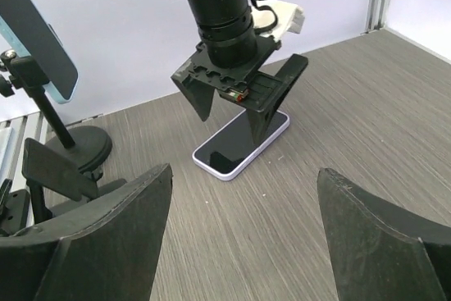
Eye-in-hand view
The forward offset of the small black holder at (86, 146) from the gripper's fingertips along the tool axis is 22.0 cm.
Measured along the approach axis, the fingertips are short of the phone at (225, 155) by 18.6 cm.
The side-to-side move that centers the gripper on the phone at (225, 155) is 3.1 cm to the left.
